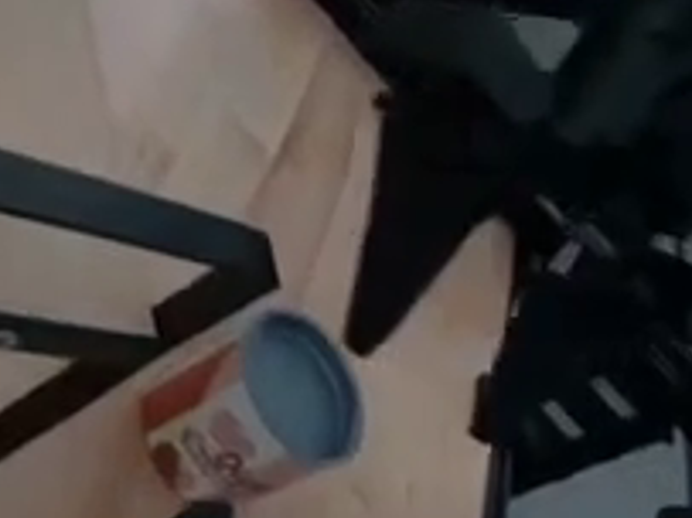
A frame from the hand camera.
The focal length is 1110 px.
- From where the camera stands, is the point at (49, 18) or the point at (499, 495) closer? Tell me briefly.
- The point at (49, 18) is closer.
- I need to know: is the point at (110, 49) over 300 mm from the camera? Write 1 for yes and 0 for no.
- 1
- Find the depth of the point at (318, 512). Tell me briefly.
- I'd estimate 469 mm.
